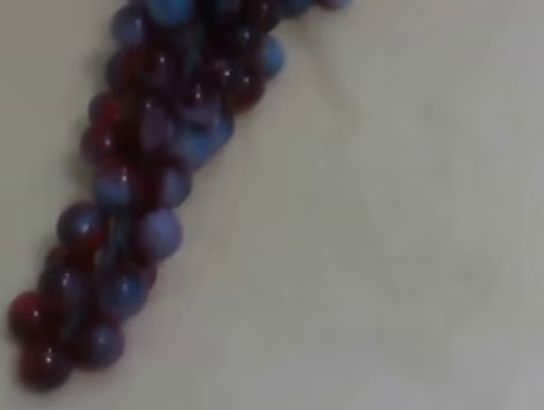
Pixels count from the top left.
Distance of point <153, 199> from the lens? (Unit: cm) ~42.1 cm
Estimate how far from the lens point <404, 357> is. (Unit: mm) ~399 mm
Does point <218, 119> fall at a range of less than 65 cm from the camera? yes
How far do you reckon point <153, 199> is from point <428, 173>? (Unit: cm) ~10.0 cm
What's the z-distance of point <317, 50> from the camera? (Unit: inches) ~18.8 in
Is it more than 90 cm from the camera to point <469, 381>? no
